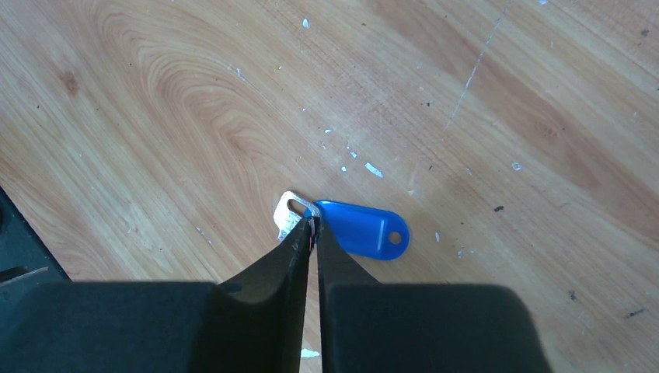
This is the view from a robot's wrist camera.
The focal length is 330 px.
Of the blue key near x=361, y=231 and the surface at x=125, y=204, the one nearer the lens is the blue key near x=361, y=231.
The blue key near x=361, y=231 and the surface at x=125, y=204 sit about 6 inches from each other.
From where the picture was taken, the surface at x=97, y=129 is about 8 inches away.
Of the table near x=466, y=116 and the surface at x=63, y=193, the lower depth value goes to the table near x=466, y=116.
The camera is separated from the surface at x=166, y=71 by 7 inches.
The distance from the camera to the surface at x=417, y=273 is 6 inches.
Of the two, the surface at x=231, y=121 and the surface at x=228, y=311, the one nearest the camera is the surface at x=228, y=311.
